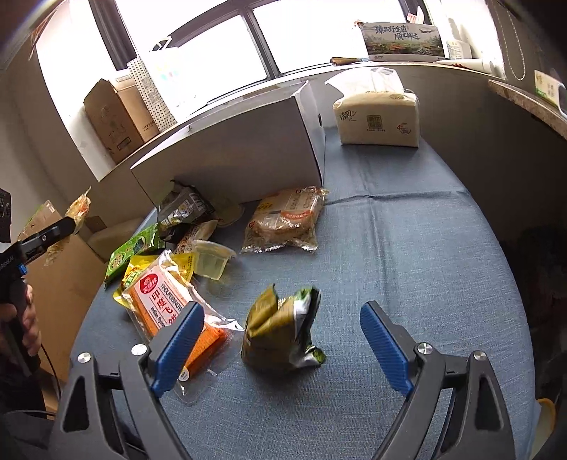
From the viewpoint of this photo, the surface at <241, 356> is 14.9 centimetres away.
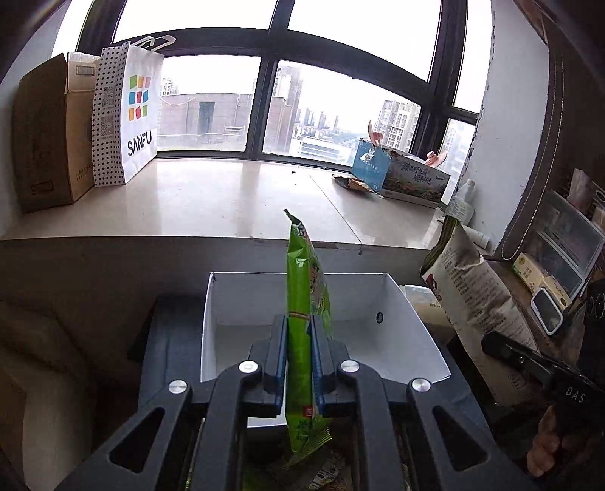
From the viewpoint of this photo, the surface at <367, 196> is 68.3 centimetres away.
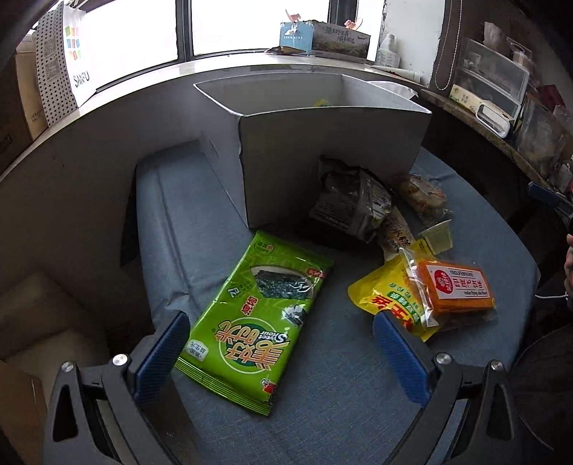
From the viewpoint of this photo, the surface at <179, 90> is 29.6 centimetres away.
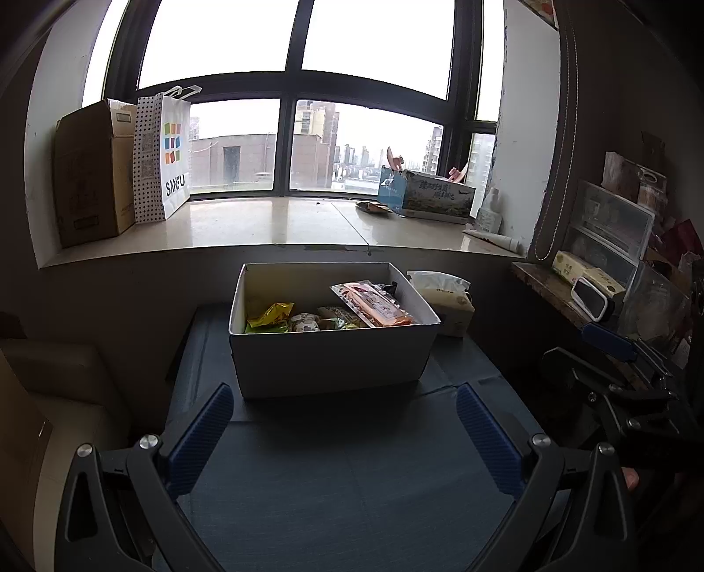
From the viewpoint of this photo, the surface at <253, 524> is 21.2 centimetres away.
